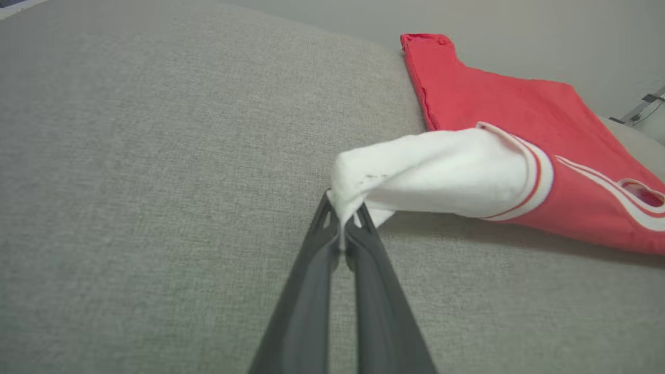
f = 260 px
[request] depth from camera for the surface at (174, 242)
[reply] The depth is 4.9 inches.
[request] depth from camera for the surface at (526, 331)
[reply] The depth is 5.6 inches.
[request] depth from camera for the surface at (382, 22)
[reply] The depth is 21.1 inches.
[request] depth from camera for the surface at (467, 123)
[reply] The depth is 9.5 inches.
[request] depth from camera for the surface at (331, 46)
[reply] The depth is 11.5 inches.
